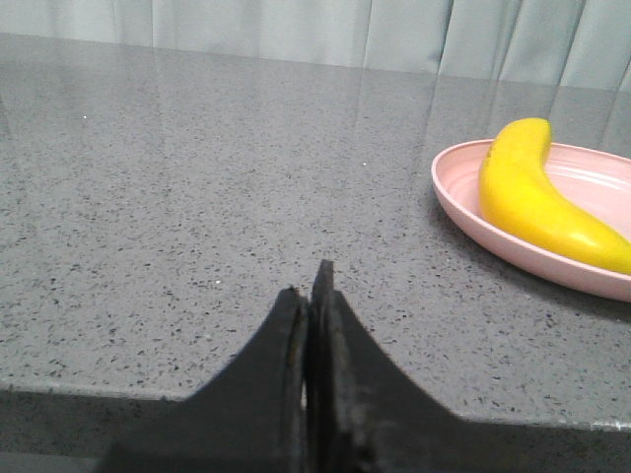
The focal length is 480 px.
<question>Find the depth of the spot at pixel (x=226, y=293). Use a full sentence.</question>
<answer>The camera sees the spot at pixel (x=226, y=293) at a depth of 24.0 centimeters.</answer>
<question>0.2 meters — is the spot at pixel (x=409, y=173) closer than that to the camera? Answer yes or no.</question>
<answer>no</answer>
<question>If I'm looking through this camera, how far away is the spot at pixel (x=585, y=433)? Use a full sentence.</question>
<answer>The spot at pixel (x=585, y=433) lies at roughly 18.7 centimeters from the camera.</answer>
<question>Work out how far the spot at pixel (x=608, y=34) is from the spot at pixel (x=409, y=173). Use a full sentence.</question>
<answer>The actual distance between the spot at pixel (x=608, y=34) and the spot at pixel (x=409, y=173) is close to 53.2 centimeters.</answer>
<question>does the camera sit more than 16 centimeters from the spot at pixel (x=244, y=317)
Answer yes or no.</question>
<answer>yes</answer>
